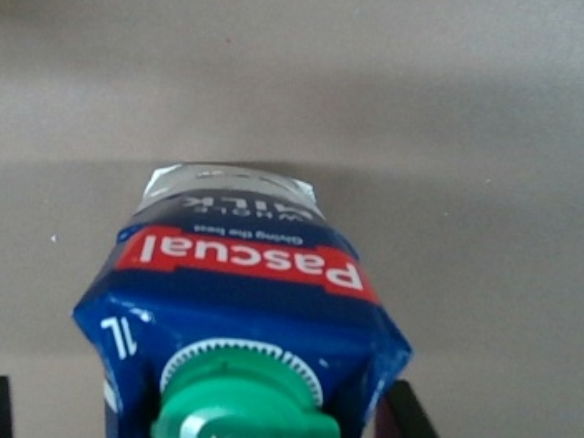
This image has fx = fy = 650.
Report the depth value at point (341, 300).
Depth: 0.139 m.
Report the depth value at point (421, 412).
Depth: 0.140 m.
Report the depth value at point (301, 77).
Depth: 0.297 m.
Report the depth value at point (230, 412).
Depth: 0.121 m.
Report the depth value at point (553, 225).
Depth: 0.330 m.
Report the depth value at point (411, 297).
Depth: 0.331 m.
